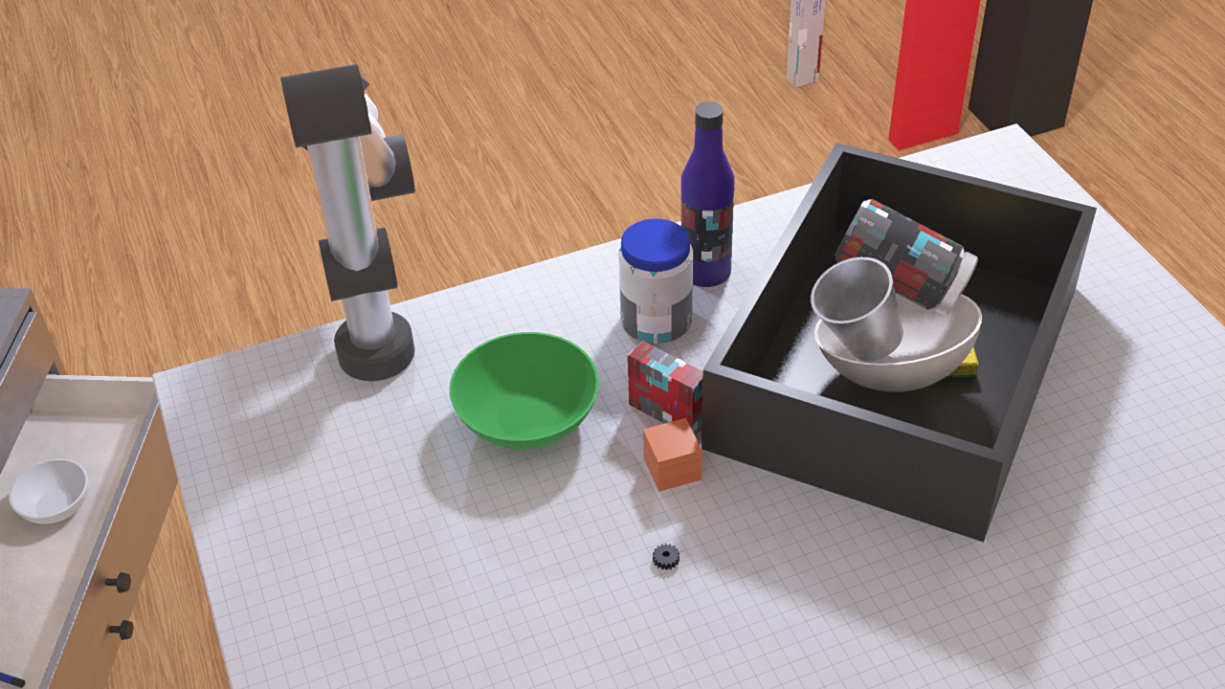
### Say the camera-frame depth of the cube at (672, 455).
4.8 feet.

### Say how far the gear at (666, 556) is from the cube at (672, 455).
0.3 feet.

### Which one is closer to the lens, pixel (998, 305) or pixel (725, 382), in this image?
Pixel (725, 382).

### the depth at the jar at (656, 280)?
5.2 feet.

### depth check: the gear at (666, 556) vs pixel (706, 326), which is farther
Pixel (706, 326).

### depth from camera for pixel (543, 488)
4.9 feet.

